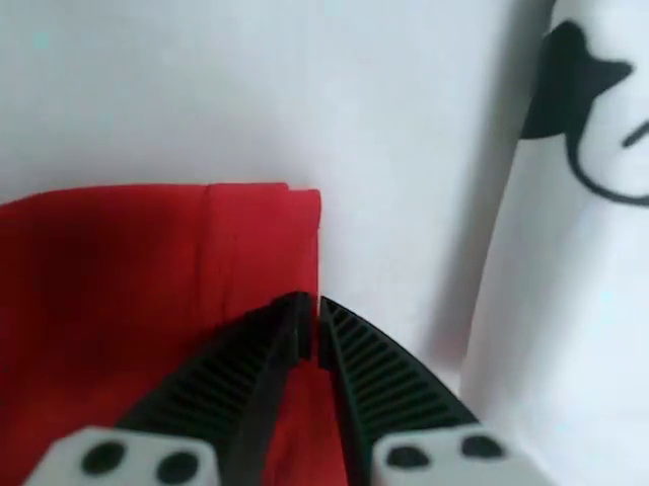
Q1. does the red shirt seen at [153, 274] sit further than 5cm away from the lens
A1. Yep.

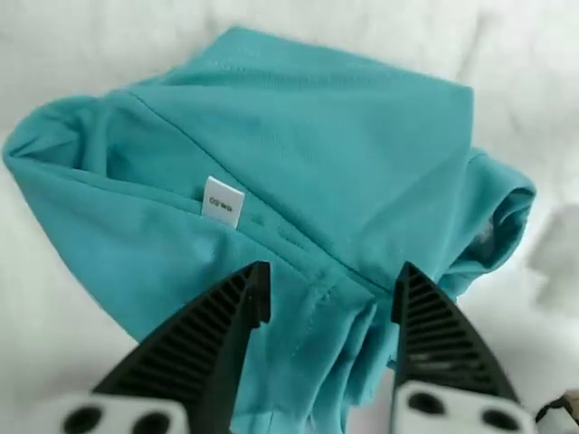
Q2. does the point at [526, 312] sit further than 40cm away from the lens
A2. Nope.

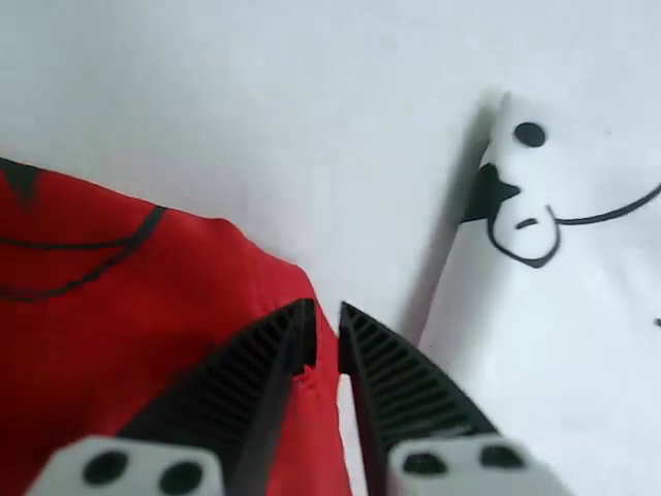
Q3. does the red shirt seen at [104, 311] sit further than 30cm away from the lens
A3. Nope.

